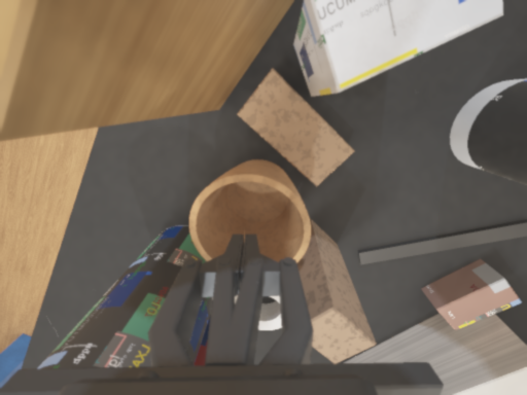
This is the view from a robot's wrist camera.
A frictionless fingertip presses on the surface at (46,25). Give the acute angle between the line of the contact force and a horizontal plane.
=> 0°
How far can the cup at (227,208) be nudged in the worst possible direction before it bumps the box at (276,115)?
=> 8 mm
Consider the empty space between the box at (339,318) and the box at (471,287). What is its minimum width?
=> 90 mm
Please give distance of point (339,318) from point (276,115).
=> 112 mm
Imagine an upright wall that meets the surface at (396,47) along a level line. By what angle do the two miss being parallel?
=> 90°
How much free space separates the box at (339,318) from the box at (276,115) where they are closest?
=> 34 mm
